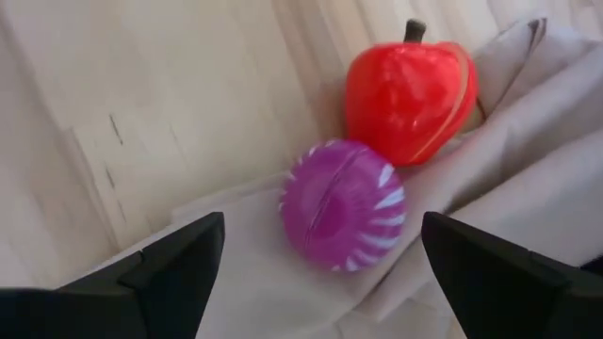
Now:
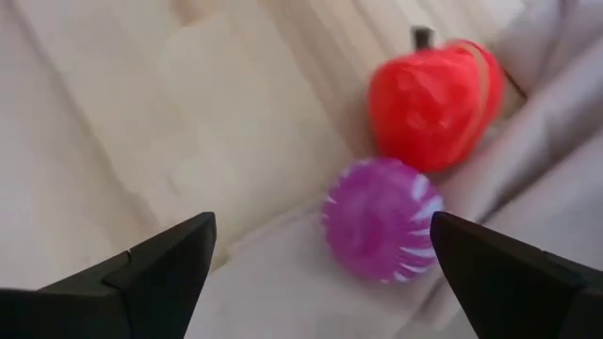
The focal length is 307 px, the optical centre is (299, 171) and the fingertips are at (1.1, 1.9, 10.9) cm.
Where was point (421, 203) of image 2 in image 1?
[385, 193]
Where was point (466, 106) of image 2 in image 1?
[441, 107]
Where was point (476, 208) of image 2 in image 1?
[431, 209]
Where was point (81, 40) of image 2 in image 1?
out of view
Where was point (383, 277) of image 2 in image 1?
[335, 264]
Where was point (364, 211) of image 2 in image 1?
[326, 192]
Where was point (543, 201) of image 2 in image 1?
[490, 212]
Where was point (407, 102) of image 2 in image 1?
[387, 89]
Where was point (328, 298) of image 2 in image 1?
[272, 280]
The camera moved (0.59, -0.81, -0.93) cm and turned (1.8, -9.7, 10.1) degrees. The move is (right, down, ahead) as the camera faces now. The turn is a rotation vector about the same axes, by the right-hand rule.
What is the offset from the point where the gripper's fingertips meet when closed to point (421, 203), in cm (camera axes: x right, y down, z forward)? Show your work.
Match in image 1: (385, 193)
Lens distortion: small
Without the rotation = (385, 193) rotated by (-1.8, 9.7, -10.1) degrees = (448, 183)
Parallax in x = 448 - 421 = 27 px
Pixels from centre = 448 - 299 = 149 px
Depth = (focal length * move right - pixels from centre * move ahead) / parallax = (307 * 0.59 - 149 * (-0.93)) / 27 = (181.13 - (-138.57)) / 27 = 319.7 / 27 = 11.8 cm
Right of the camera = (x - centre x) * depth / focal length = (421 - 299) * 11.8 / 307 = 4.7 cm
Down from the camera = (y - centre y) * depth / focal length = (203 - 171) * 11.8 / 307 = 1.2 cm
From the fingertips = (right, down, depth) - fingertips = (4.7, 1.2, 11.8) - (1.1, 1.9, 10.9) = (3.6, -0.7, 0.9) cm
Between the fingers? maybe
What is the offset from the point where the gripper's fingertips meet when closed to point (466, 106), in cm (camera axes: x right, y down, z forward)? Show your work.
Match in image 1: (441, 107)
Lens distortion: small
Without the rotation = (441, 107) rotated by (-1.8, 9.7, -10.1) degrees = (494, 80)
Parallax in x = 494 - 466 = 28 px
Pixels from centre = 494 - 299 = 195 px
Depth = (focal length * move right - pixels from centre * move ahead) / parallax = (307 * 0.59 - 195 * (-0.93)) / 28 = (181.13 - (-181.35)) / 28 = 362.48 / 28 = 12.9 cm
Right of the camera = (x - centre x) * depth / focal length = (466 - 299) * 12.9 / 307 = 7.0 cm
Down from the camera = (y - centre y) * depth / focal length = (106 - 171) * 12.9 / 307 = -2.7 cm
From the fingertips = (right, down, depth) - fingertips = (7.0, -2.7, 12.9) - (1.1, 1.9, 10.9) = (5.9, -4.6, 2.0) cm
Between the fingers? no
